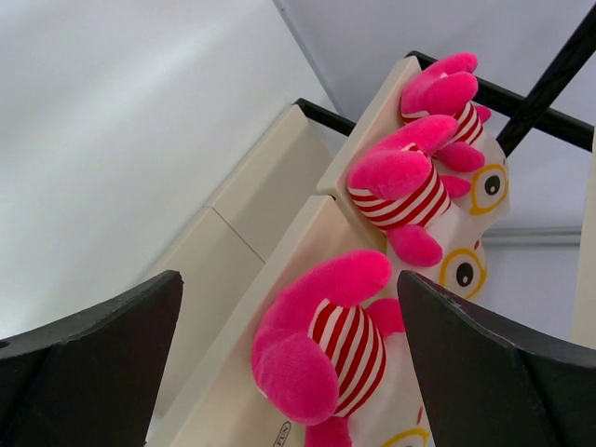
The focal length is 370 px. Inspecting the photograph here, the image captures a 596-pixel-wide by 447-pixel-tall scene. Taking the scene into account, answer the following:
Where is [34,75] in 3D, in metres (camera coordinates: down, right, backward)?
(-0.153, -0.267, -0.366)

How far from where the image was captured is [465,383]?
0.298ft

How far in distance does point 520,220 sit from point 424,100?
0.496 metres

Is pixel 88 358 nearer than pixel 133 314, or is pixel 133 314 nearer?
pixel 88 358

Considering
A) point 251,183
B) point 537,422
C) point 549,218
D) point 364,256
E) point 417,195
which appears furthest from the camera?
point 549,218

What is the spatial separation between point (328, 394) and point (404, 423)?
0.107 metres

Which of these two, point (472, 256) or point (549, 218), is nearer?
point (472, 256)

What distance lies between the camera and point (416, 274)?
0.134 m

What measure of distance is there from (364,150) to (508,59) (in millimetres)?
332

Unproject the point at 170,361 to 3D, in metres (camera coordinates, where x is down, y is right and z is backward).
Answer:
(0.156, -0.147, -0.420)

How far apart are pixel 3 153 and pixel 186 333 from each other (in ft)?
0.867

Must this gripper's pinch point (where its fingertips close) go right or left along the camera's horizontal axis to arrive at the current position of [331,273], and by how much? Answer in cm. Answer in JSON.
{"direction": "right", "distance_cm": 2.5}

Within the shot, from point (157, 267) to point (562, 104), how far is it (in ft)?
1.966

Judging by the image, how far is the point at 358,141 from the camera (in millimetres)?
350

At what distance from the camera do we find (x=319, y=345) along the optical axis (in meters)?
0.217

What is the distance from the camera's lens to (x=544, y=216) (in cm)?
68.1

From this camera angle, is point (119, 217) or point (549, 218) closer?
point (119, 217)

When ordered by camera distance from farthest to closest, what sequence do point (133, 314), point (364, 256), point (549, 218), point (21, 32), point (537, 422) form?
point (549, 218) > point (21, 32) > point (364, 256) > point (133, 314) > point (537, 422)

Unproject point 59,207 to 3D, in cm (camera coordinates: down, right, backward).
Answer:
(-2.0, -24.7, -37.4)

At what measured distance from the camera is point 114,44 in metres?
0.420

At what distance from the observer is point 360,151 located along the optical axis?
344mm

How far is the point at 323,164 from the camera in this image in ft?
2.010

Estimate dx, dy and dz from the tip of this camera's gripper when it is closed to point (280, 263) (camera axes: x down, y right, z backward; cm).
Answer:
(0.8, -0.9, -12.9)

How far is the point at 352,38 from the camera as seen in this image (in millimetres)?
604

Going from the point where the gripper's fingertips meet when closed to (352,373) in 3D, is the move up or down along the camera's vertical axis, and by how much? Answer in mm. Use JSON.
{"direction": "down", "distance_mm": 73}

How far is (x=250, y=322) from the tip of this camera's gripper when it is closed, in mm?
117

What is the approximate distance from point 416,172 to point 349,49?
1.465 ft
